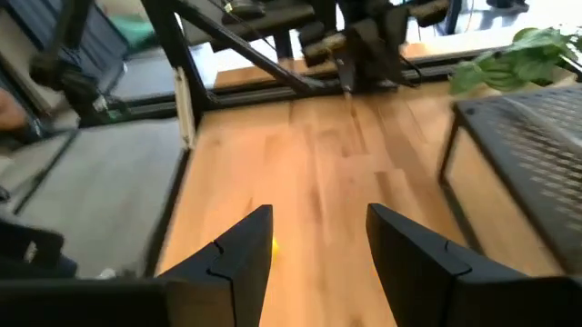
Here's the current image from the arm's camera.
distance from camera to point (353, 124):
21.4 in
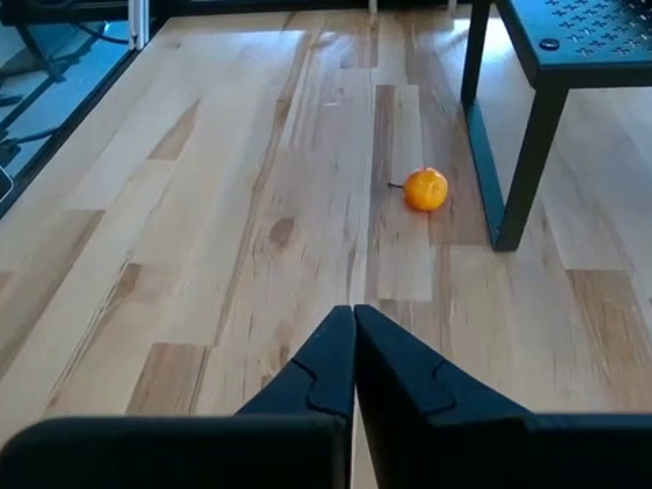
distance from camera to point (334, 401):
2.4 in
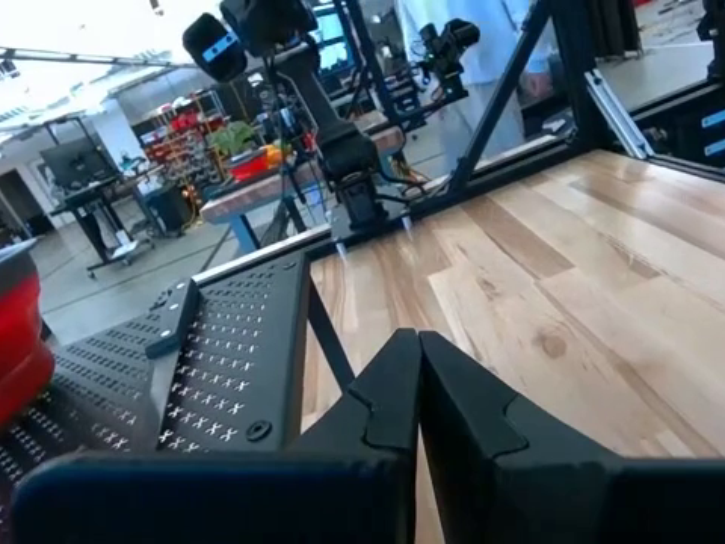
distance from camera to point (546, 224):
22.2 in
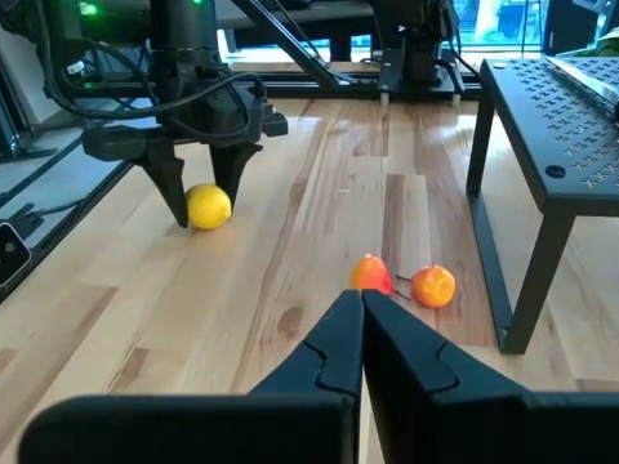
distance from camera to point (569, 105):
10.9 in
